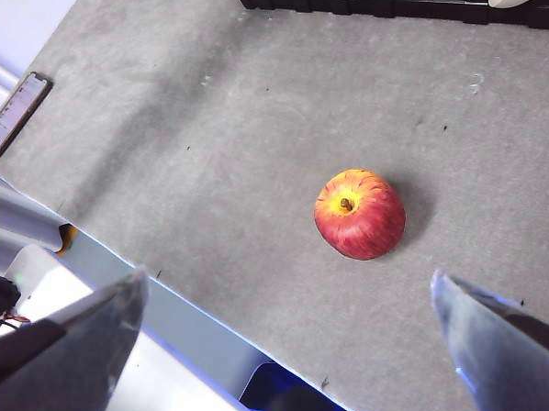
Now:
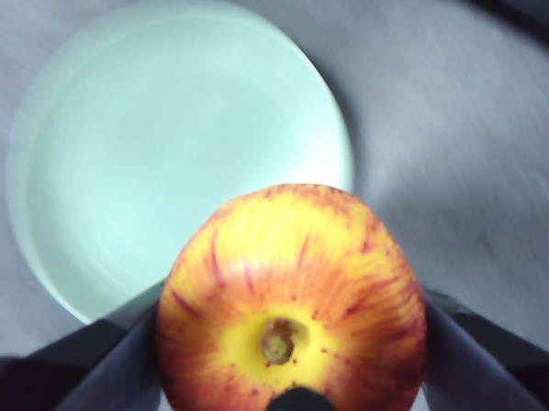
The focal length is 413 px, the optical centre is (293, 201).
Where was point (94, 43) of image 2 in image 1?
[208, 108]
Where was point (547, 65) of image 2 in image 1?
[456, 30]
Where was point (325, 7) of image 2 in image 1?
[325, 49]
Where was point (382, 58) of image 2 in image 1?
[361, 61]
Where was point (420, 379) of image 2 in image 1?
on the gripper
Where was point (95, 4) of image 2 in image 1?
[206, 90]
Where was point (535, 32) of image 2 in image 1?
[445, 17]
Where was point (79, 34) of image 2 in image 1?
[200, 107]
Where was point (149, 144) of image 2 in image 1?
[243, 146]
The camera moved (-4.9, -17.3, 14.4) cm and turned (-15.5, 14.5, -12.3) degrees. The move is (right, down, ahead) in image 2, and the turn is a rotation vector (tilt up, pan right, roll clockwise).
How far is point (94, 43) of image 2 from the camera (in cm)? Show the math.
In image 1: (208, 108)
Lens distortion: small
With the camera's turn undone = (208, 108) rotated by (15.5, -14.5, 12.3) degrees = (114, -68)
Disparity in y = -68 - 43 = -111 px
Pixels from centre = -68 - 201 = -269 px
Depth = (focal length · move down - pixels from centre · move ahead) / disparity = (413 · (-17.3) - (-269) · 14.4) / (-111) = (-7144.9 - (-3873.6)) / (-111) = -3271.3 / (-111) = 29.5 cm
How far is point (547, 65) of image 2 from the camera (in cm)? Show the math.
In image 1: (456, 30)
Lens distortion: small
With the camera's turn undone = (456, 30) rotated by (15.5, -14.5, 12.3) degrees = (405, -66)
Disparity in x = 405 - 547 = -142 px
Pixels from centre = 405 - 293 = 112 px
Depth = (focal length · move right - pixels from centre · move ahead) / disparity = (413 · (-4.9) - 112 · 14.4) / (-142) = (-2023.7 - 1612.8) / (-142) = -3636.5 / (-142) = 25.6 cm
